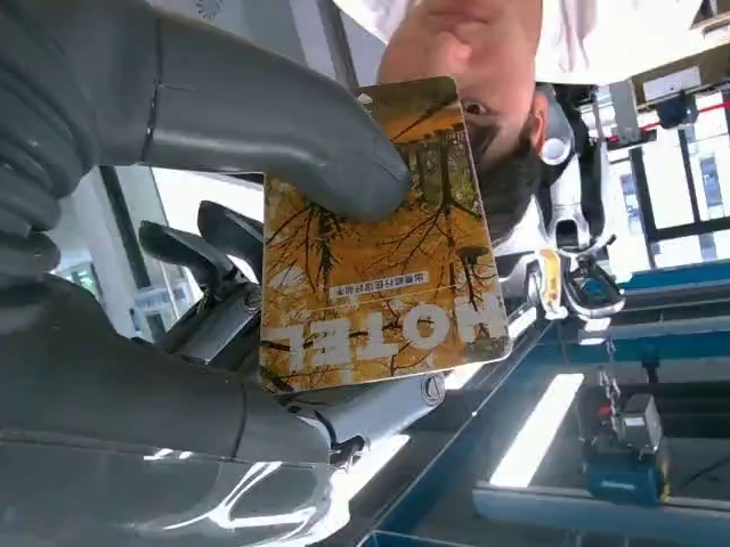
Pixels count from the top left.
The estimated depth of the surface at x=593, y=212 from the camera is 5.0 ft.
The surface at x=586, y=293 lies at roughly 6.0 ft from the camera.
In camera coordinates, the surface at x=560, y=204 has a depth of 4.9 ft.
